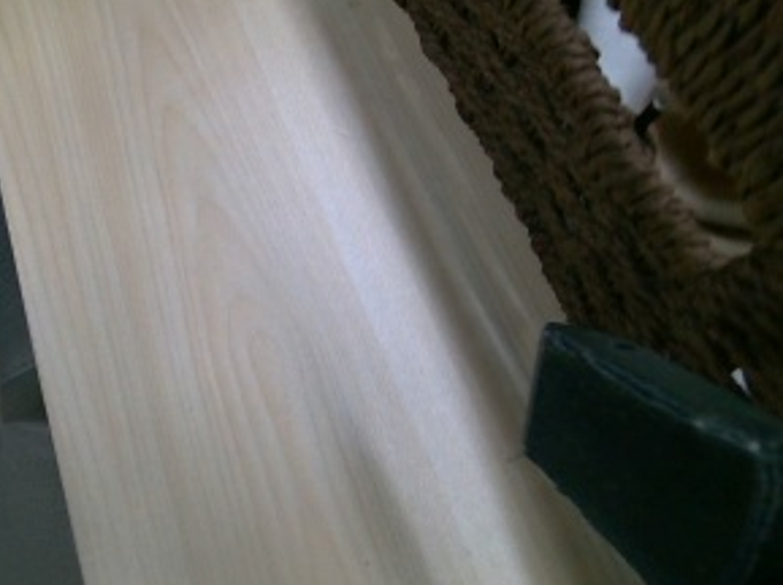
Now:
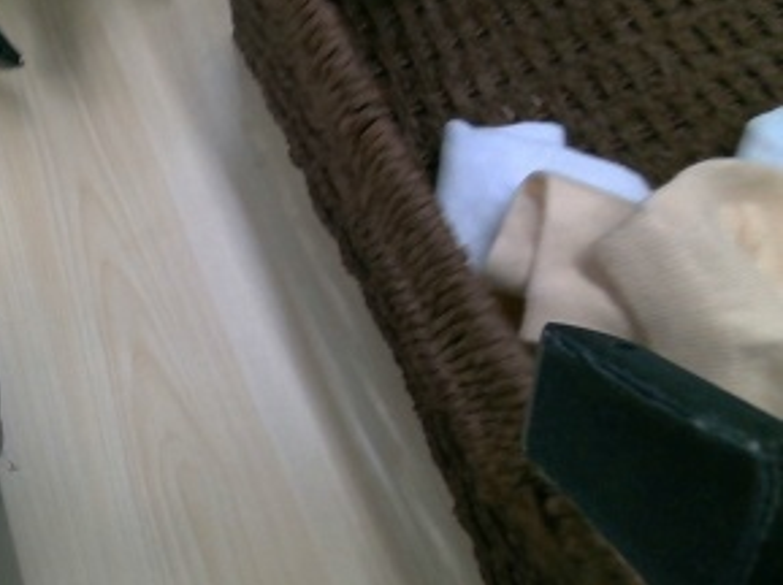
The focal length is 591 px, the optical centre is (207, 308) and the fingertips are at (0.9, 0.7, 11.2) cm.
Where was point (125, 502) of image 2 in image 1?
[185, 371]
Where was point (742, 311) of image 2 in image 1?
out of view
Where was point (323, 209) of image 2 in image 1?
[435, 41]
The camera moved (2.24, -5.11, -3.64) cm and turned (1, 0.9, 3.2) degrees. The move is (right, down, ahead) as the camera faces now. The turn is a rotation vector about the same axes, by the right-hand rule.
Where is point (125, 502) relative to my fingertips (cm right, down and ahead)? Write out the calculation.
Match in image 1: (185, 371)
Lens distortion: small
With the camera's turn undone = (185, 371) rotated by (-1, -0.9, -3.2) degrees = (179, 383)
Shift in y = 383 - 502 = -119 px
Pixels from centre = 383 - 308 = 75 px
Depth = (focal length * move down - pixels from centre * move ahead) / shift = (591 * (-5.11) - 75 * (-3.64)) / (-119) = (-3020.01 - (-273)) / (-119) = -2747.01 / (-119) = 23.1 cm
Right of the camera = (x - centre x) * depth / focal length = (125 - 207) * 23.1 / 591 = -3.2 cm
Down from the camera = (y - centre y) * depth / focal length = (502 - 308) * 23.1 / 591 = 7.6 cm
Offset = (right, down, depth) - fingertips = (-3.2, 7.6, 23.1) - (0.9, 0.7, 11.2) = (-4.1, 6.9, 11.9) cm
Would closing now pinch that exact spot? no
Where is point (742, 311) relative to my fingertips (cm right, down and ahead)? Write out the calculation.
Match in image 1: out of view, so can't triangulate
Depth ≈ 16.0 cm
Right of the camera = (x - centre x) * depth / focal length = (742 - 207) * 16.0 / 591 = 14.5 cm
Down from the camera = (y - centre y) * depth / focal length = (311 - 308) * 16.0 / 591 = 0.1 cm
Offset = (right, down, depth) - fingertips = (14.5, 0.1, 16.0) - (0.9, 0.7, 11.2) = (13.6, -0.6, 4.8) cm
Would closing now pinch that exact spot? no
